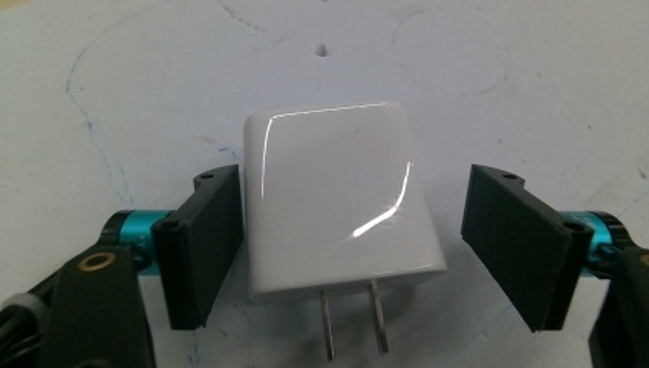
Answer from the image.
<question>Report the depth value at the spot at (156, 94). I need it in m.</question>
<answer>About 0.123 meters.</answer>
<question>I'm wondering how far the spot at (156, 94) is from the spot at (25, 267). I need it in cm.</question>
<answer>About 6.8 centimeters.</answer>
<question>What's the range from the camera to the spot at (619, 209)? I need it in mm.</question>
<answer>About 107 millimeters.</answer>
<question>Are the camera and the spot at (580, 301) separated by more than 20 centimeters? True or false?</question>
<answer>False.</answer>
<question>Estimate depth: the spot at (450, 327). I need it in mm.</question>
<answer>About 94 millimeters.</answer>
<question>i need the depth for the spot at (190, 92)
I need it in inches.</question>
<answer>About 4.8 inches.</answer>
